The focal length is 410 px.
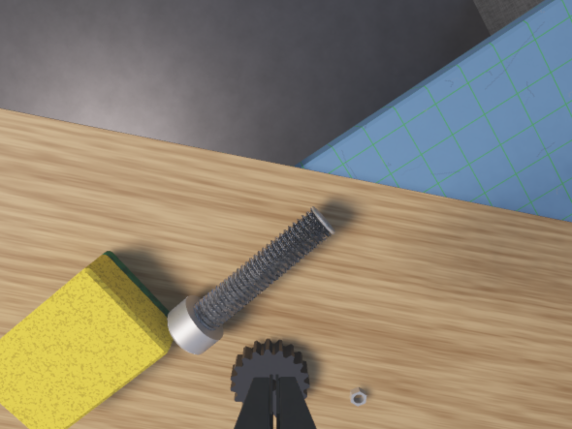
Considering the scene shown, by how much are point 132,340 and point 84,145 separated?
0.365 feet

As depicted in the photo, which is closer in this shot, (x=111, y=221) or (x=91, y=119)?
(x=111, y=221)

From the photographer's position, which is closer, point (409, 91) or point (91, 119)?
point (409, 91)

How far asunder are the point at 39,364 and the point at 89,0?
2.700 ft

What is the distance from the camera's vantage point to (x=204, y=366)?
0.263 meters

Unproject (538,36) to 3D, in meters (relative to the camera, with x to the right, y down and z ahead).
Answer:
(0.134, -0.095, 0.221)

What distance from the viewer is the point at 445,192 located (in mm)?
240

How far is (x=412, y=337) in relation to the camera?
260mm

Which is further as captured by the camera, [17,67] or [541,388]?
[17,67]

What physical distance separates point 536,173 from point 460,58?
8.0cm

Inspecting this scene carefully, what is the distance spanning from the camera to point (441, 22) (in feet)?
2.754

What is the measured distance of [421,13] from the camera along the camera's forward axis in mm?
834

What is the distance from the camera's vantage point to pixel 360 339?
0.260 m

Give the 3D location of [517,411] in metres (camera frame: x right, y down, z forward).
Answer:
(0.153, 0.130, 0.274)

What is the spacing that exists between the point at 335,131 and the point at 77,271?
714 millimetres

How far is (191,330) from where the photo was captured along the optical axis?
0.223 metres

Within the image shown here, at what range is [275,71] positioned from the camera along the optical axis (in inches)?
33.68
